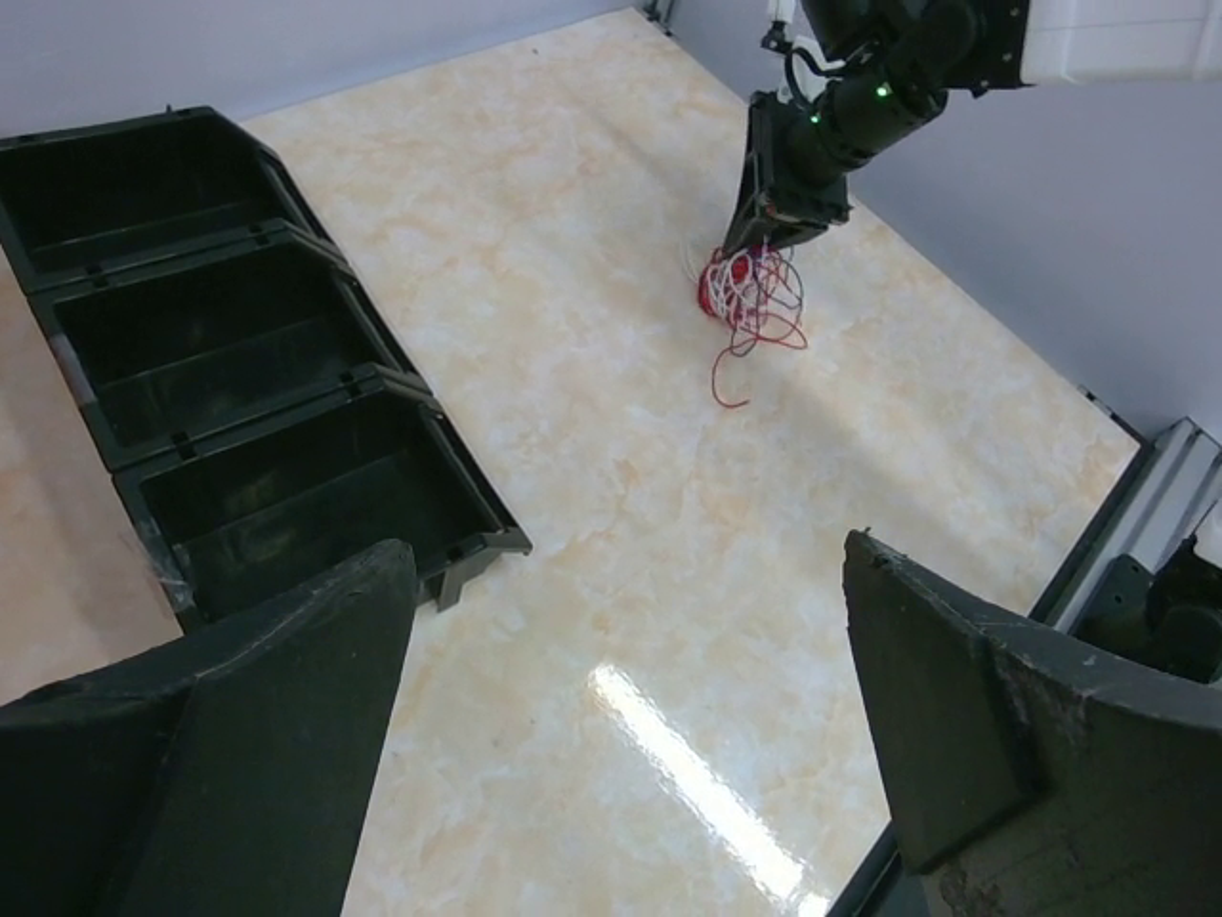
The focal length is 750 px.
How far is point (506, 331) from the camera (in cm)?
56.2
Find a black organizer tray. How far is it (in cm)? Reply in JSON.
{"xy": [184, 348], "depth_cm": 46.7}
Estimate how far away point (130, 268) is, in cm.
41.4
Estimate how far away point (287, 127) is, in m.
0.606
